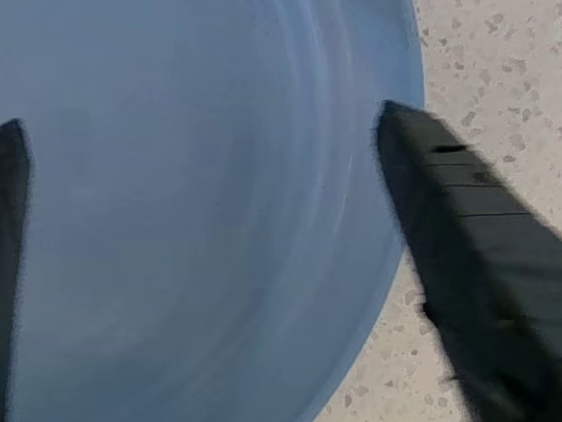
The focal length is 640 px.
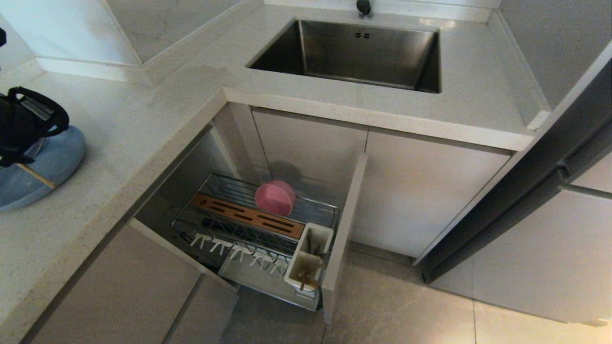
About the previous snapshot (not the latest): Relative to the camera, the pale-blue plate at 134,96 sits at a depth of 6.1 in.
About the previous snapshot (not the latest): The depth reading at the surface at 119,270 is 6.2 in.
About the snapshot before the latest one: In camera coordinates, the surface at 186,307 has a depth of 6.5 in.
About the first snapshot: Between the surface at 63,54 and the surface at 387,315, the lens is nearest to the surface at 63,54.
